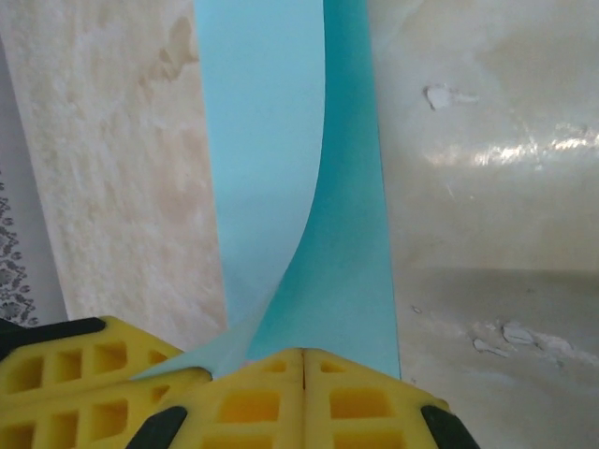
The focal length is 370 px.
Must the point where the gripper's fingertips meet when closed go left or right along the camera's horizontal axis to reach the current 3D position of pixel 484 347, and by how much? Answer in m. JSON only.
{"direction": "right", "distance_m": 0.057}

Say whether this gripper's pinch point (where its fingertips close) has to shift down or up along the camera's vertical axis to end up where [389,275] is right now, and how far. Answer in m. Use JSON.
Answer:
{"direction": "up", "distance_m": 0.018}

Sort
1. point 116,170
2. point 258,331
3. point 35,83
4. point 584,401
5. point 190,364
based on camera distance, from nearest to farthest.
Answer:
point 584,401 → point 190,364 → point 258,331 → point 116,170 → point 35,83

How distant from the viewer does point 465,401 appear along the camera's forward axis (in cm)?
12.2

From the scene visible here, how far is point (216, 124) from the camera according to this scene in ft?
0.630

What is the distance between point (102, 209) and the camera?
36.3cm

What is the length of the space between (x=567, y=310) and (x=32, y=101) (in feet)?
2.020

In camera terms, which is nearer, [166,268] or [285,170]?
[285,170]

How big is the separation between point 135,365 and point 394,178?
10.5 cm

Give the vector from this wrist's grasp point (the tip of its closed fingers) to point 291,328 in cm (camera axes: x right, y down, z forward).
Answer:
(-0.5, 1.4, 8.7)

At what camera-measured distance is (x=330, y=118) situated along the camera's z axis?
13.9cm

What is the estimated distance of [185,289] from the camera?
0.261 meters

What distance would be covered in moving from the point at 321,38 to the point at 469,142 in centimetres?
6.7

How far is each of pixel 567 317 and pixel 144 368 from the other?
0.124m

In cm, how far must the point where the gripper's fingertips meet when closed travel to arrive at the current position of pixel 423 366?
6.0

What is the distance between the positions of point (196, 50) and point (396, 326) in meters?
0.169

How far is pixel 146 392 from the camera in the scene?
11.2 centimetres

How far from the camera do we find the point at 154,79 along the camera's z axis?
231 mm

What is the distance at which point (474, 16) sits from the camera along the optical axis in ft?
0.320

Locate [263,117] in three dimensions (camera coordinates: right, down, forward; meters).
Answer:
(-0.016, -0.050, 0.165)

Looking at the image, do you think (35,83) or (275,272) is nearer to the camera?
(275,272)

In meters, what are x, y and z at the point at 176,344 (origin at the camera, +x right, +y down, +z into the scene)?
(-0.099, 0.094, 0.296)

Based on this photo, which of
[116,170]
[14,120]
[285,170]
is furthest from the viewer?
[14,120]

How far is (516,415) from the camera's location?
0.365 feet

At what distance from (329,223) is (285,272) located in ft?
0.129

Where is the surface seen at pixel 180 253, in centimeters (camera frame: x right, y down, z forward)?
(-8.3, 1.8, 25.6)

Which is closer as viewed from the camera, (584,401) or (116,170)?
(584,401)
